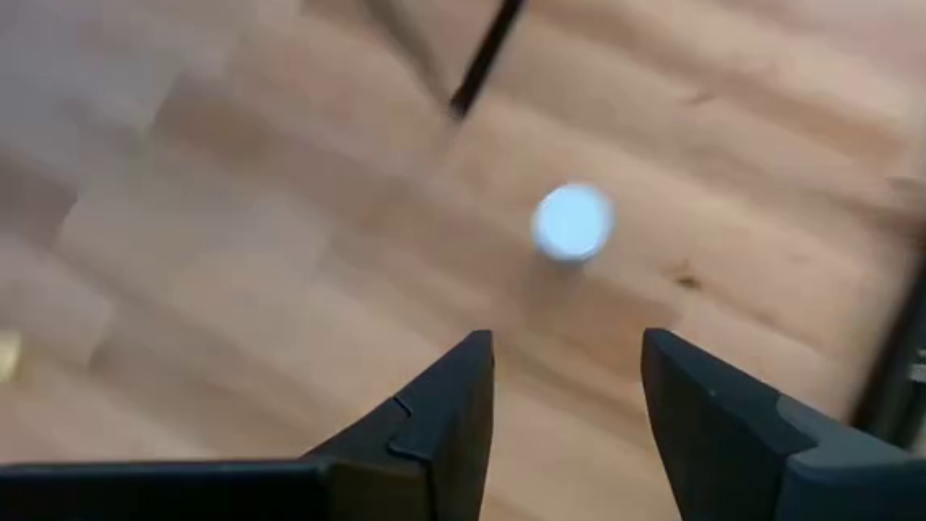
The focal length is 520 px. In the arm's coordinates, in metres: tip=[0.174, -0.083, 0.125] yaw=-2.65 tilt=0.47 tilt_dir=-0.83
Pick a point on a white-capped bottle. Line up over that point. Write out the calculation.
White-capped bottle: pixel (571, 221)
Spot straight below the gripper: (587, 327)
Gap right in the picture ≈ -0.004 m
Gap up in the picture ≈ 0.039 m
Picture right, in the arm's axes = (cos(yaw), sin(yaw)) = (cos(-2.65), sin(-2.65)) = (-0.882, -0.472)
Picture up, in the arm's axes = (-sin(yaw), cos(yaw)) = (0.472, -0.882)
Move = gap right × picture right + gap up × picture up = -0.004 × (-0.882, -0.472) + 0.039 × (0.472, -0.882) = (0.022, -0.033) m
New position = tip + move = (0.174, -0.083) + (0.022, -0.033) = (0.196, -0.116) m
Length of the move = √(0.022² + (-0.033)²) = 0.040 m
Lined up before the move (within 0.02 m)? 0.040 ≥ 0.02, so no
